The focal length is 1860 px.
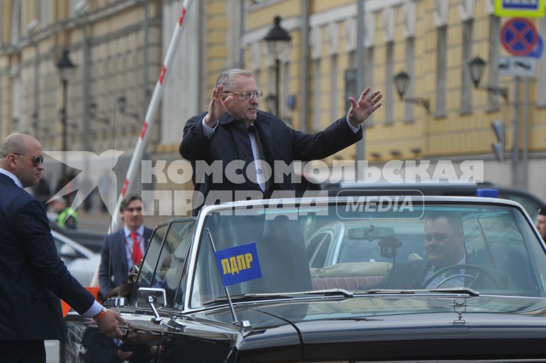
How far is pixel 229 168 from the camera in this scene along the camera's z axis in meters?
10.3

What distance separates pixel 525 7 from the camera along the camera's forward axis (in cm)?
2825

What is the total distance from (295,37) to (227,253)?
4799 centimetres

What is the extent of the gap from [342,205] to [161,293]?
0.98m

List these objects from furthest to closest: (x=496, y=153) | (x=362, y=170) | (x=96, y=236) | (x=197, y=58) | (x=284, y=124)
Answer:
(x=197, y=58), (x=362, y=170), (x=496, y=153), (x=96, y=236), (x=284, y=124)

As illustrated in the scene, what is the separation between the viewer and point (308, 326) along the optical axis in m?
7.64

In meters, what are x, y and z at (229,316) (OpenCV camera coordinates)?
(-0.19, 0.60, 8.22)

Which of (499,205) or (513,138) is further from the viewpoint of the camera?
(513,138)

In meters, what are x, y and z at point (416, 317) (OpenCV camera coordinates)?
(0.60, 0.57, 7.81)

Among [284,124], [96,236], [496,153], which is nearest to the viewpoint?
[284,124]

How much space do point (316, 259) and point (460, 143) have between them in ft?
114

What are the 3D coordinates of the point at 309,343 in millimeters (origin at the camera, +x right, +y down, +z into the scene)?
(147, 652, 7495)

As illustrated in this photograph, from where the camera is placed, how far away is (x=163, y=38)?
247 ft

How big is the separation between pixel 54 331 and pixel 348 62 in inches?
1691

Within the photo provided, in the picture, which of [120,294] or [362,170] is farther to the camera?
[362,170]

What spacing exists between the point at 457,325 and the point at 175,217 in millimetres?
2590

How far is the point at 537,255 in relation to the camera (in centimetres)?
903

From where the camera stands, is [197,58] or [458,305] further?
[197,58]

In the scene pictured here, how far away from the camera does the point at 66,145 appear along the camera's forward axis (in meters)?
76.8

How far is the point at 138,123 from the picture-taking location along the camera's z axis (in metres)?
76.9

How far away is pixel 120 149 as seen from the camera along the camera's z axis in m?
67.6

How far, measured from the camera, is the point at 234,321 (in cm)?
801

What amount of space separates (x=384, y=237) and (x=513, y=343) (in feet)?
4.64
